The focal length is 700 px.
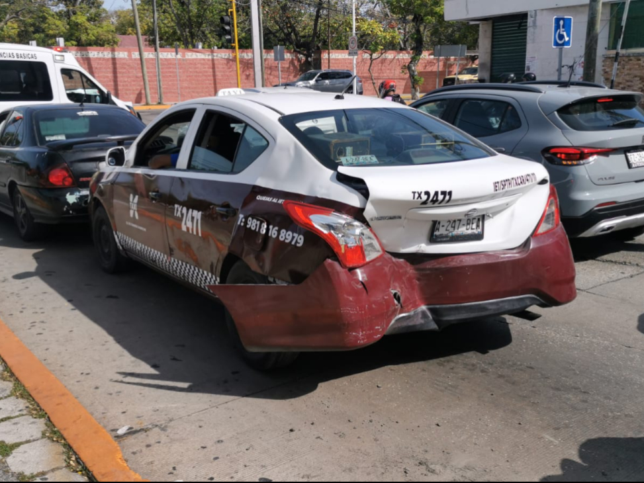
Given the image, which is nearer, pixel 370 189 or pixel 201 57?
pixel 370 189

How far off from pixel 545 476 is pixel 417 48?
36.9 m

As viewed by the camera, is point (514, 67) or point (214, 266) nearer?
point (214, 266)

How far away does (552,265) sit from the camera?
417 cm

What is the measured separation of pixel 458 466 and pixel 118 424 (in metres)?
1.79

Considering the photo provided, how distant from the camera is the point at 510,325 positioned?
199 inches

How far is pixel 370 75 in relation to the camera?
151 feet

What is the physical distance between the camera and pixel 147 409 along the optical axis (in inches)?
154

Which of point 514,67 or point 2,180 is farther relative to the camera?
point 514,67

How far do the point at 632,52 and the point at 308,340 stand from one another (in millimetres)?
18118

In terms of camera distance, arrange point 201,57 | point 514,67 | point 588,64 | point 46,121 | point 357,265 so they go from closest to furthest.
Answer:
point 357,265
point 46,121
point 588,64
point 514,67
point 201,57

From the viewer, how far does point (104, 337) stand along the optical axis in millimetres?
5084

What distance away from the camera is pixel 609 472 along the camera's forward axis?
10.4 ft

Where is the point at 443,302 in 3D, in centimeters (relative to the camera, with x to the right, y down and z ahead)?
(67, 34, 390)

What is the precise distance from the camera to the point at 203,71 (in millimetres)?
40197

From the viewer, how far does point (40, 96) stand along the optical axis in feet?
44.4

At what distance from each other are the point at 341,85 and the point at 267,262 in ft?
103

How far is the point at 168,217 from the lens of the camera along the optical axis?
5.09 metres

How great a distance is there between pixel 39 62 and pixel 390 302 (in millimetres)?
11924

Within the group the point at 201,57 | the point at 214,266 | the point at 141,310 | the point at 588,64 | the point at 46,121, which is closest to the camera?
the point at 214,266

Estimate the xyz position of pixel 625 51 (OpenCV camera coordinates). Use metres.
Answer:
(8.20, -5.12, 18.91)

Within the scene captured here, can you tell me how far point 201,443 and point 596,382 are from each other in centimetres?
229

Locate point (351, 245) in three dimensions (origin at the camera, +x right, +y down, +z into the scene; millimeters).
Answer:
(149, 22, 3597)
